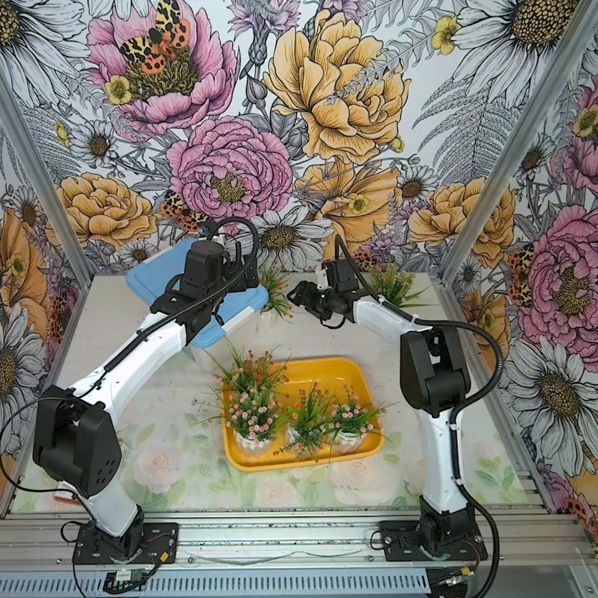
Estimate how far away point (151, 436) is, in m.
0.899
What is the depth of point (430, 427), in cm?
62.0
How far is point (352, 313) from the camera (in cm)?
79.2
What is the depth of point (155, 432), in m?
0.906
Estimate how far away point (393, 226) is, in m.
1.142
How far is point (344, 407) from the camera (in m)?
0.785
